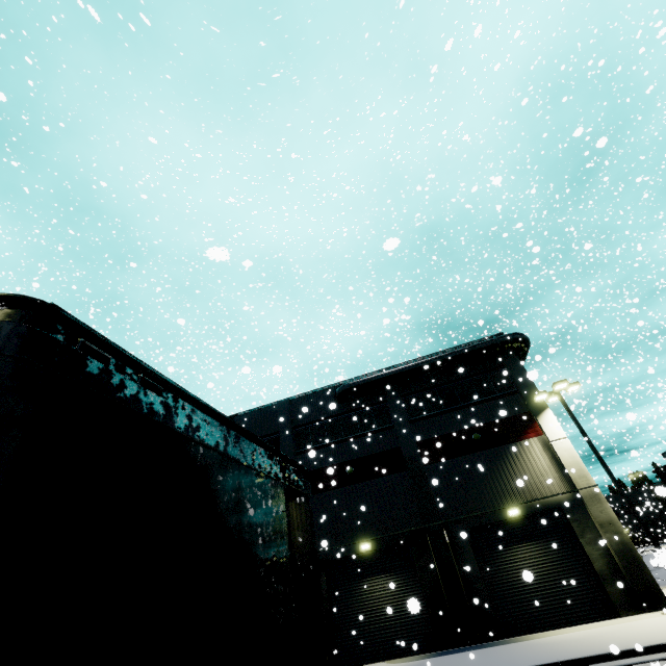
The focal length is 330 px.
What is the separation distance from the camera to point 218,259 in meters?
2.59

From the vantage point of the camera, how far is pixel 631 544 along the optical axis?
15.4 meters

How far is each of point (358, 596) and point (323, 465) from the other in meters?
7.01

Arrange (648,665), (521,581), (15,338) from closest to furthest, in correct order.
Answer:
(15,338)
(648,665)
(521,581)

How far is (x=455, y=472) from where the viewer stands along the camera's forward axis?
63.3 ft

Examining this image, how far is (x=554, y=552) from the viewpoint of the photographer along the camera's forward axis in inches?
646

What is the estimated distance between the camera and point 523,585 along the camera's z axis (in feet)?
52.7

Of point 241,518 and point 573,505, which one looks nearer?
point 241,518

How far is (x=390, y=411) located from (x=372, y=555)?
26.9 feet

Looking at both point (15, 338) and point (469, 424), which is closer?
point (15, 338)

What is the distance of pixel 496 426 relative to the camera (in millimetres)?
20000

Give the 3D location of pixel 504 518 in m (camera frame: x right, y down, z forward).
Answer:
(8.96, 9.73, 17.44)

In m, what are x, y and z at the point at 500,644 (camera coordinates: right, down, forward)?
(7.11, 13.26, 14.17)

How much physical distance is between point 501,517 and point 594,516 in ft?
13.8

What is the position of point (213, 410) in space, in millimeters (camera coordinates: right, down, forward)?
(-665, 432, 1857)

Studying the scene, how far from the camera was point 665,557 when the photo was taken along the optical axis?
2.99m

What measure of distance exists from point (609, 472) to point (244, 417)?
22418 millimetres

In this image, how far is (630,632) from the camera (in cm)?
1200

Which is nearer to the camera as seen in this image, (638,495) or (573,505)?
(573,505)

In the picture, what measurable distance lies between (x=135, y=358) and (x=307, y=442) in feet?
75.3

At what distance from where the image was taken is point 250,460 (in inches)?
81.4

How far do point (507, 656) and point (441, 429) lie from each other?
10377 millimetres

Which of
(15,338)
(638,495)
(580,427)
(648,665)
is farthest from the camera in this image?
(638,495)
